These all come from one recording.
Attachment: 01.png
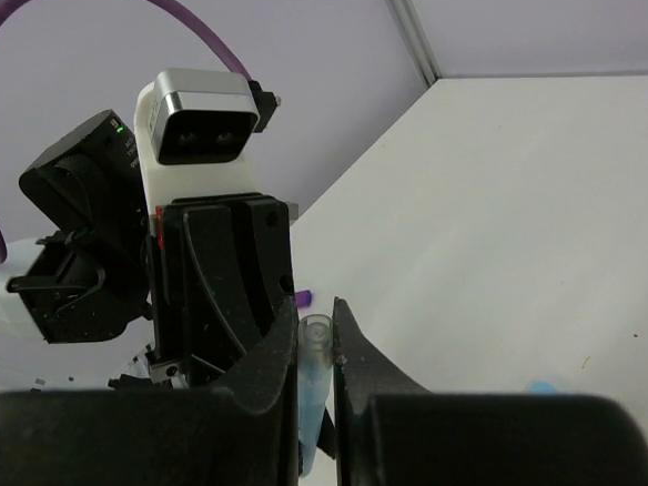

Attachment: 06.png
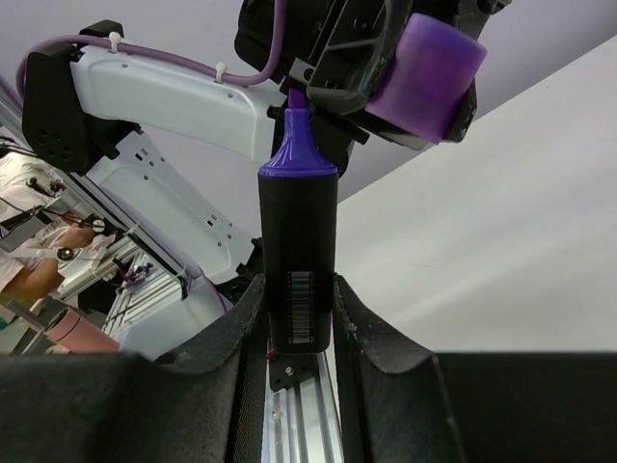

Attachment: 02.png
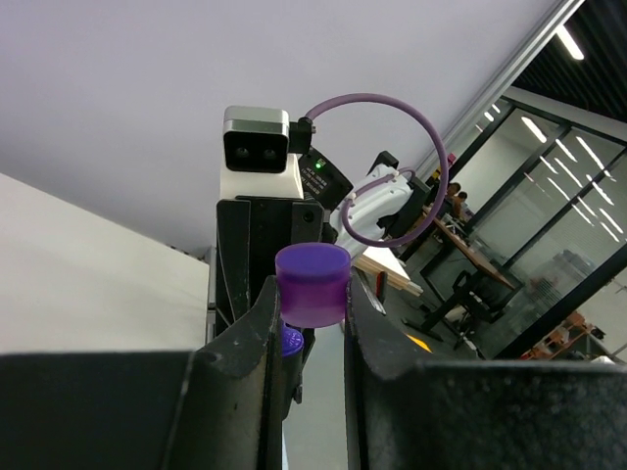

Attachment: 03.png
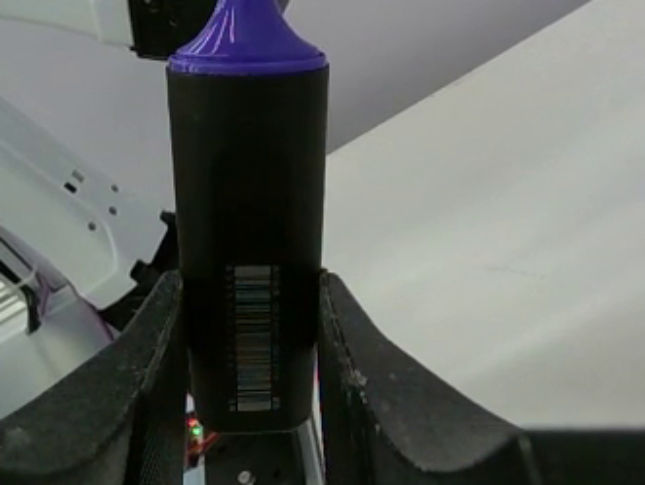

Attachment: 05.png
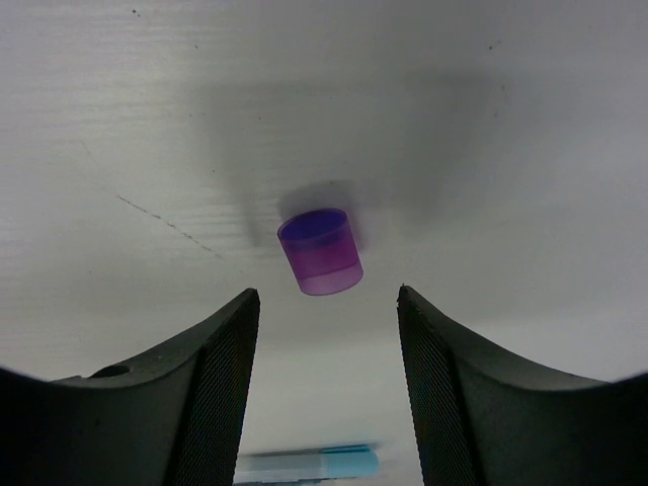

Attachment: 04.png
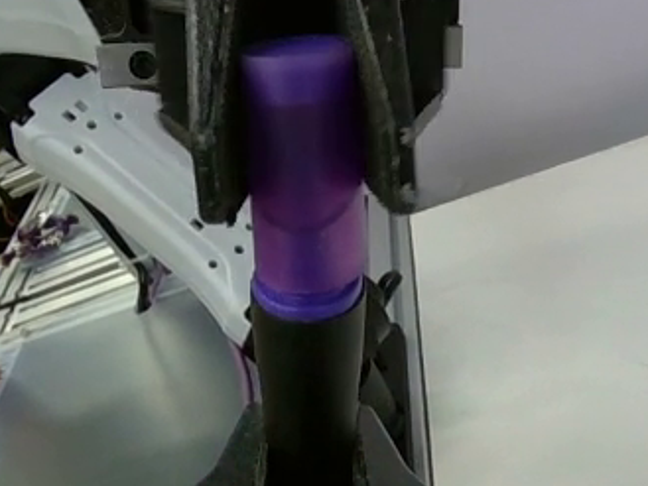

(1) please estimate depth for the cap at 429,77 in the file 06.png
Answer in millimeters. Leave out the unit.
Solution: 111
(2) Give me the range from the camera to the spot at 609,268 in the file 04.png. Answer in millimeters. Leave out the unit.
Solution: 588
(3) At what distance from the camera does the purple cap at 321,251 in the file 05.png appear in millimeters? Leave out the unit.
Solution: 143
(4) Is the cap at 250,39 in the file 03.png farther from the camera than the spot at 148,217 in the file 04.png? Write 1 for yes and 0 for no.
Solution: 0
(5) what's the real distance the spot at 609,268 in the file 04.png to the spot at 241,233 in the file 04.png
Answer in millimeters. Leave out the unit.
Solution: 292
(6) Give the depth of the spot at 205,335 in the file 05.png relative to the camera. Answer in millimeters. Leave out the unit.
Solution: 100
